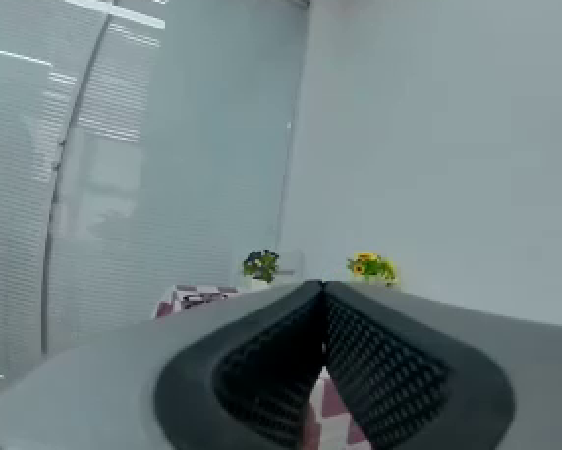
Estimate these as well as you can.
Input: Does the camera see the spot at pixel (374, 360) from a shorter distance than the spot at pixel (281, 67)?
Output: Yes
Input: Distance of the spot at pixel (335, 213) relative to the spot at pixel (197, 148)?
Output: 2.5 ft
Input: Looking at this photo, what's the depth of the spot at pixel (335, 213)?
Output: 5.1 ft
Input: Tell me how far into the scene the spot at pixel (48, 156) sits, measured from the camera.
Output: 3.7 ft
